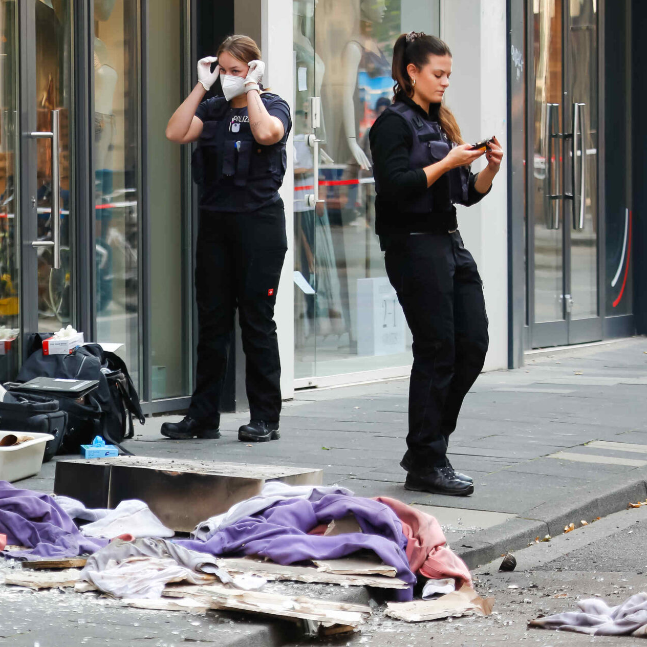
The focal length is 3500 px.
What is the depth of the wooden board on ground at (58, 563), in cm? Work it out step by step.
Endpoints: (22, 565), (86, 561)
Physical size ≈ 21.4 cm
Size in the image = √((86 - 22)² + (565 - 561)²) = 64 px
Depth = focal length · physical size / size in the image = 3500 · 21.4 / 64 = 1170.3 cm
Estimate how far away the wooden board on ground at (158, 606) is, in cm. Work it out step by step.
Endpoints: (120, 601), (206, 606)
Physical size ≈ 25.9 cm
Size in the image = √((206 - 120)² + (606 - 601)²) = 86 px
Depth = focal length · physical size / size in the image = 3500 · 25.9 / 86 = 1054.1 cm
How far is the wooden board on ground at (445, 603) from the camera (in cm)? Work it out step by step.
Endpoints: (385, 610), (493, 599)
Physical size ≈ 34.3 cm
Size in the image = √((493 - 385)² + (610 - 599)²) = 109 px
Depth = focal length · physical size / size in the image = 3500 · 34.3 / 109 = 1101.4 cm
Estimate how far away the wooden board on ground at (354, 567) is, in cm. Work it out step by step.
Endpoints: (313, 563), (394, 567)
Physical size ≈ 27.0 cm
Size in the image = √((394 - 313)² + (567 - 563)²) = 81 px
Depth = focal length · physical size / size in the image = 3500 · 27.0 / 81 = 1166.7 cm
